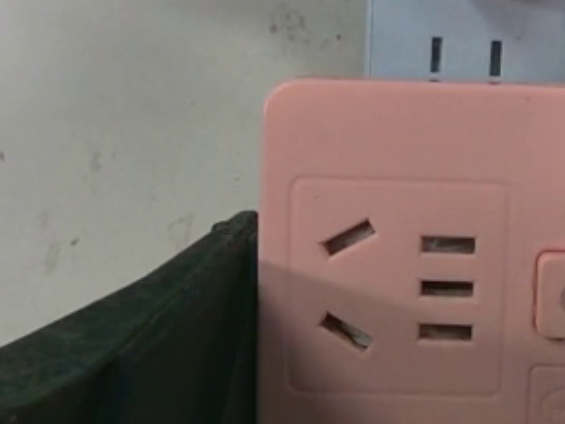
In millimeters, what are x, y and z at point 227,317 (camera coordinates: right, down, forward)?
(-6, 14, 119)

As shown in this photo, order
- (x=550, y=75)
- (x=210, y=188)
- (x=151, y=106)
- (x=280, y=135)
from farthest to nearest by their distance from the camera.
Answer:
1. (x=151, y=106)
2. (x=210, y=188)
3. (x=550, y=75)
4. (x=280, y=135)

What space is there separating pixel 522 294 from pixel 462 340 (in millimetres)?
11

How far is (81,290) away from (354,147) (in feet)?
0.739

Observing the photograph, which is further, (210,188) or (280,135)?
(210,188)

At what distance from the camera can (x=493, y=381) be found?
118mm

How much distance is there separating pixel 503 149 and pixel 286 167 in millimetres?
30

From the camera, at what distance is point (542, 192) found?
0.113m

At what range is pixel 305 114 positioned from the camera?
120 mm

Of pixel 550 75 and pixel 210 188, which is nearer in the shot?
pixel 550 75

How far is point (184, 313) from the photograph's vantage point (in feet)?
0.343

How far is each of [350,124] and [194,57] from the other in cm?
21.1

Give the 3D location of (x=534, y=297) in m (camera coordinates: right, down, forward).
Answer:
(0.035, 0.012, 0.114)

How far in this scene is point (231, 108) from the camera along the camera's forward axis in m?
0.305

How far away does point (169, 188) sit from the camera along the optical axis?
0.313 meters

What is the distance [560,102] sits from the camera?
0.368 feet

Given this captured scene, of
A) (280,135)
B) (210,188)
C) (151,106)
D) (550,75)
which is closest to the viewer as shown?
(280,135)

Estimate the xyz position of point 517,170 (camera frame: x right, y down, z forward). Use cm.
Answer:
(3.2, -0.5, 11.4)

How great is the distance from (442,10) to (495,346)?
0.280 ft

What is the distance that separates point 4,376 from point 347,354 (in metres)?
0.049

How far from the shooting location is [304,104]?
12.0cm

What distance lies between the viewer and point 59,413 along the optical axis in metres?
0.076
